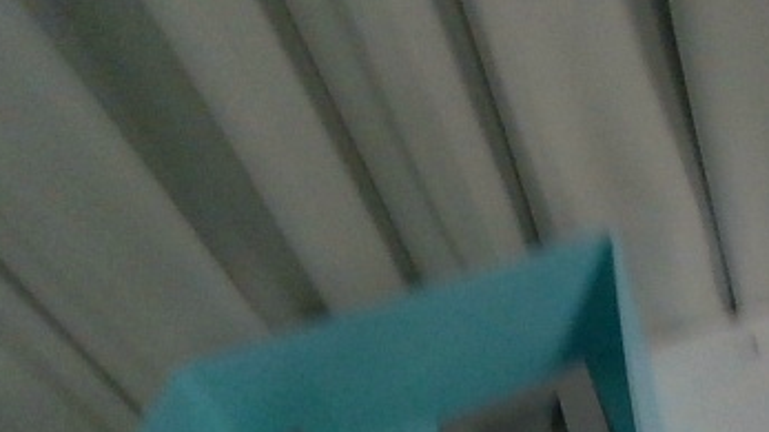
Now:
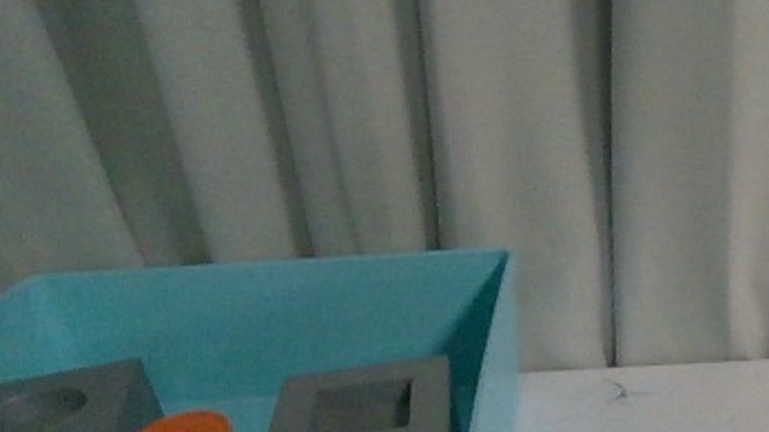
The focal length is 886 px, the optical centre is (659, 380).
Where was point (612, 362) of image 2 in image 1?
[735, 313]
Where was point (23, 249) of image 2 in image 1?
[164, 348]
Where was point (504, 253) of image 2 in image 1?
[607, 239]
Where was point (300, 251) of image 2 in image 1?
[410, 285]
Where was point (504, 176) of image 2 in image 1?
[588, 162]
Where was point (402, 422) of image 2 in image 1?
out of view
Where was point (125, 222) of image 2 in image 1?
[244, 300]
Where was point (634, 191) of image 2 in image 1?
[723, 143]
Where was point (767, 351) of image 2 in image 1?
out of view
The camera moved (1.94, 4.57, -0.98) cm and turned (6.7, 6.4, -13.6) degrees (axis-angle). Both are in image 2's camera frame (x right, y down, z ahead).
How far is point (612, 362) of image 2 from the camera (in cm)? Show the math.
Match in image 1: (735, 313)
Lens distortion: small
Without the rotation = (735, 313) rotated by (-6.7, -6.4, 13.6) degrees = (638, 424)
Shift in y = 424 − 362 = 62 px
Pixels from centre = 424 − 380 = 44 px
Depth = (focal length × move down − pixels from centre × move ahead) ÷ shift = (886 × 4.57 − 44 × (-0.98)) ÷ 62 = (4049.02 − (-43.12)) ÷ 62 = 4092.14 ÷ 62 = 66.0 cm
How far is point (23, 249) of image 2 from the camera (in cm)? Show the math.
Match in image 1: (164, 348)
Lens distortion: too large to triangulate
Estimated depth ≈ 58.0 cm
